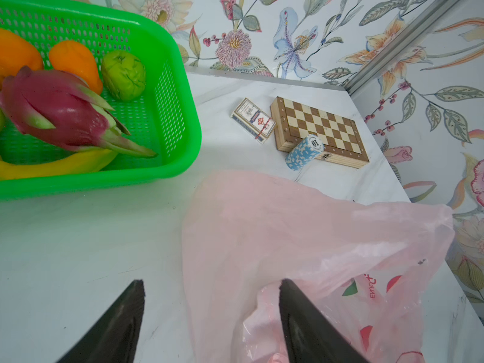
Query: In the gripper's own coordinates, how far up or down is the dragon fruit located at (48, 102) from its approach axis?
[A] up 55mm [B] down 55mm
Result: [A]
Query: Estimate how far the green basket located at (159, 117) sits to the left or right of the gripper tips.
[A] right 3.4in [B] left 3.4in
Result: [B]
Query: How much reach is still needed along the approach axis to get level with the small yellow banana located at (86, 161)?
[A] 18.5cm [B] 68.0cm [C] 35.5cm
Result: [A]
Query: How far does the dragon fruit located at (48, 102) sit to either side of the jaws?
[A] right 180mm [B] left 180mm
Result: [B]
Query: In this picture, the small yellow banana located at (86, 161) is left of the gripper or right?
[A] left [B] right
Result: [A]
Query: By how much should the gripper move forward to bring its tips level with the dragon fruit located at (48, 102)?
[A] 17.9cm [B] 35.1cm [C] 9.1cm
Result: [A]
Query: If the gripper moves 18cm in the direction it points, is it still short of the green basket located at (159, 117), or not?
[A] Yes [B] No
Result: [A]
